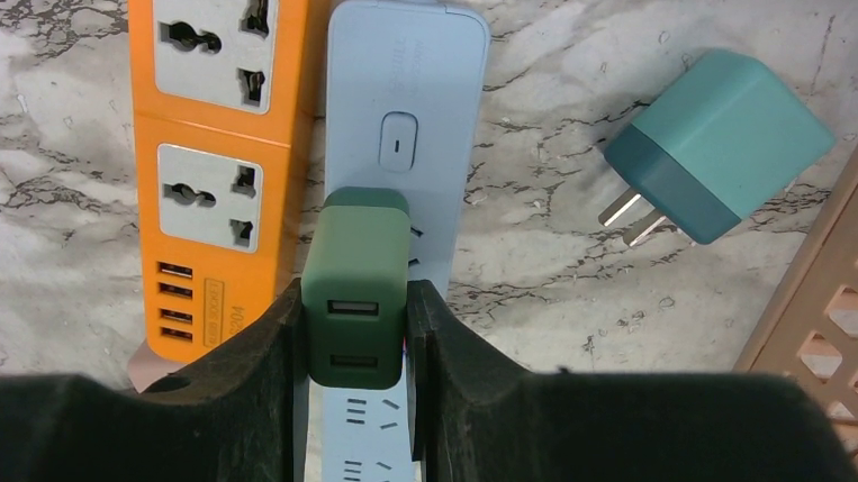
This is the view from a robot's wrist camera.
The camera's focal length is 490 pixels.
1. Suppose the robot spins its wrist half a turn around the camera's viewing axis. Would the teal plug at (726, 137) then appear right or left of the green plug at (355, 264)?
Left
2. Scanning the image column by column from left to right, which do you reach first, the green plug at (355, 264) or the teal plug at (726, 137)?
The green plug
